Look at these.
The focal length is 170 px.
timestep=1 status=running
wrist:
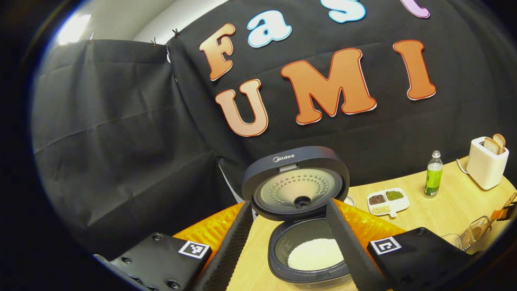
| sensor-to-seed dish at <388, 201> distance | 18.7 in |
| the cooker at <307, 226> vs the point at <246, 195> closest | The point at <246, 195> |
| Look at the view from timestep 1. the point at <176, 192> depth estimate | 31.8 in |
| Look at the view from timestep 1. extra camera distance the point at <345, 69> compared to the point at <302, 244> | 5.0 in |
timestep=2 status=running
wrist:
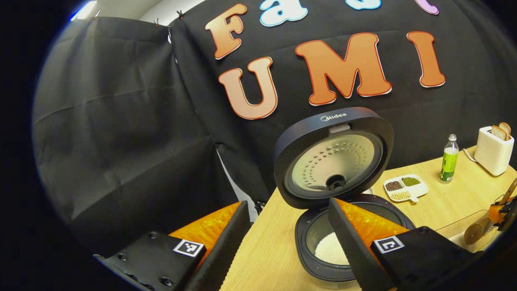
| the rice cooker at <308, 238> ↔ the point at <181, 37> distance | 52.1 in |
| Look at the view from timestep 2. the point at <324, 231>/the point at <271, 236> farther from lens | The point at <271, 236> |
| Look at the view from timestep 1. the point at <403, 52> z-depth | 15.3 in |
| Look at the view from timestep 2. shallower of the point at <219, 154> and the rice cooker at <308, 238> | The rice cooker at <308, 238> |
